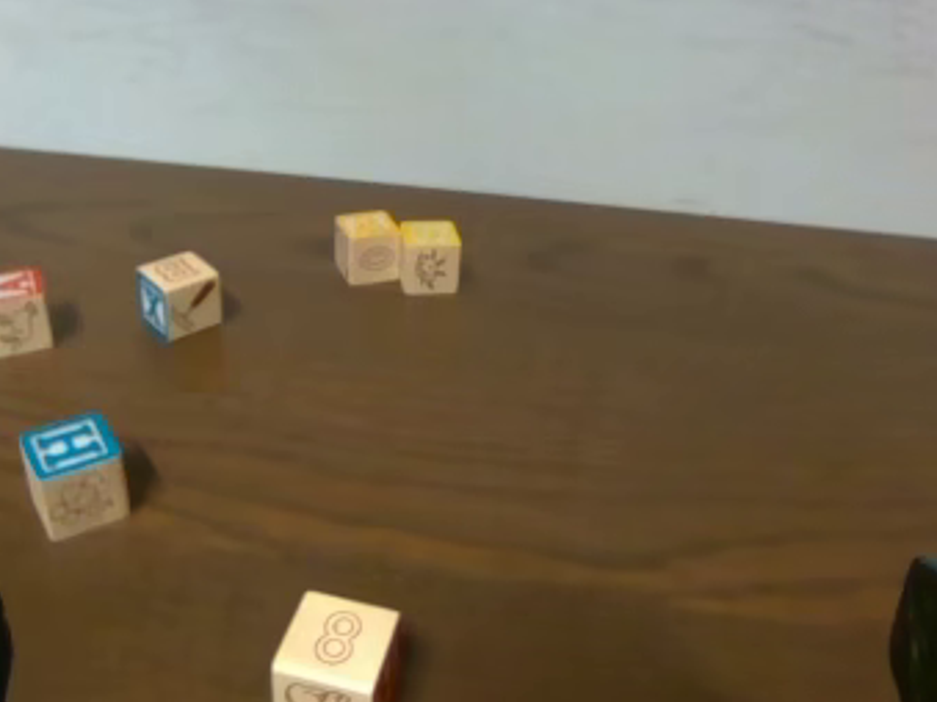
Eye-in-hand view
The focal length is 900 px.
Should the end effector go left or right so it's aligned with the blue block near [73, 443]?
Left.
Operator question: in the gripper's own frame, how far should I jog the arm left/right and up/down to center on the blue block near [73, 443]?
Left: 13.2 centimetres; down: 10.8 centimetres.
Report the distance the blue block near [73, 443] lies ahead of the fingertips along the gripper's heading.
20.4 centimetres.
